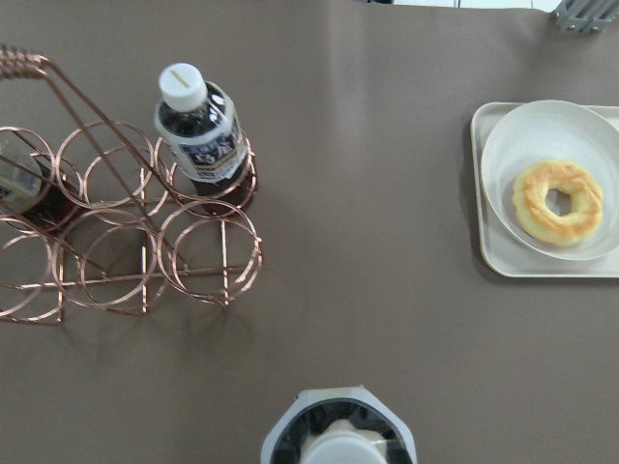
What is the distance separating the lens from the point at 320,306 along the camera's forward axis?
0.495m

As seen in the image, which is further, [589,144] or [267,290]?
[589,144]

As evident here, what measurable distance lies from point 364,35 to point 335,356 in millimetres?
405

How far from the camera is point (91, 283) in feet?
1.593

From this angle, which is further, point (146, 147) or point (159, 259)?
point (146, 147)

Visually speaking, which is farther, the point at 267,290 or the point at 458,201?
the point at 458,201

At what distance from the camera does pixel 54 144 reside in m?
0.522

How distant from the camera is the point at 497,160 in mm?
547

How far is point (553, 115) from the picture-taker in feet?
1.829

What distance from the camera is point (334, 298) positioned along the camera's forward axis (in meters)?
0.499

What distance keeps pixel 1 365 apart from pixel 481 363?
1.655 feet

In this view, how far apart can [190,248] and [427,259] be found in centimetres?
27.0

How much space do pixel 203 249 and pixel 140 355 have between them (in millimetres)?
128

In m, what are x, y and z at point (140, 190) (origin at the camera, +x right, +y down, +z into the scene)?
(-0.190, -0.049, 0.505)

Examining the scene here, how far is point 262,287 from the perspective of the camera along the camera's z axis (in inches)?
19.55

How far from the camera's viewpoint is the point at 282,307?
492 mm

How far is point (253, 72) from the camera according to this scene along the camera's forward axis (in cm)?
56.1

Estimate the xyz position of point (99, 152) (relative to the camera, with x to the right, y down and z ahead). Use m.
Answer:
(-0.239, -0.093, 0.510)

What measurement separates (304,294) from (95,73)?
36.9 centimetres

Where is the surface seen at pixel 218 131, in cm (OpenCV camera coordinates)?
(-7.0, -7.9, 34.5)

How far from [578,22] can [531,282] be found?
0.357 metres
